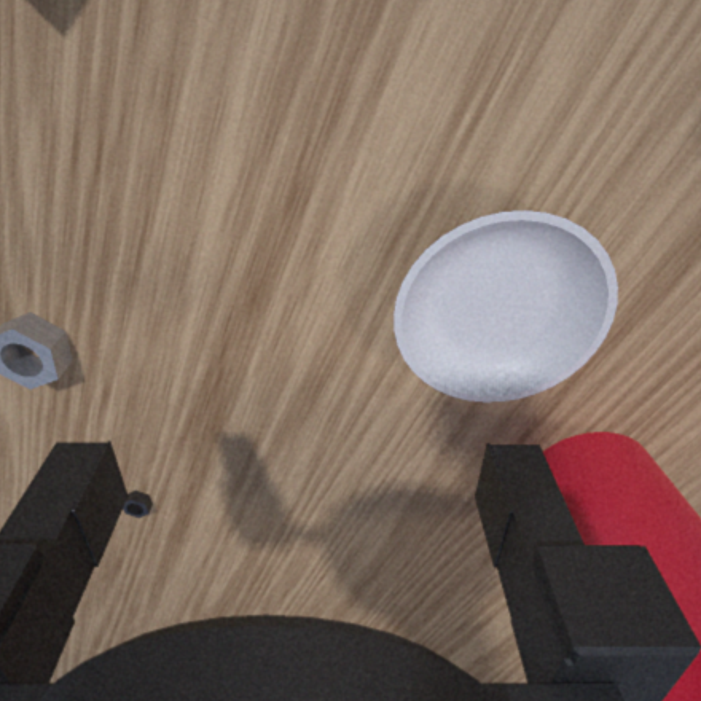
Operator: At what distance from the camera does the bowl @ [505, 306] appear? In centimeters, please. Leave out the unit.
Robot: 20.1
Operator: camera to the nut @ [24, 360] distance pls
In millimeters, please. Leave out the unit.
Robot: 222
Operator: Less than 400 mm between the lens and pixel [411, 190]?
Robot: Yes
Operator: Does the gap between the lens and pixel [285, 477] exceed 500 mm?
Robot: No
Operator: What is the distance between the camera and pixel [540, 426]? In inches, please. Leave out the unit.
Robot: 9.4
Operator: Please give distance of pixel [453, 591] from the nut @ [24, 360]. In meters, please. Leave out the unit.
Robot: 0.258
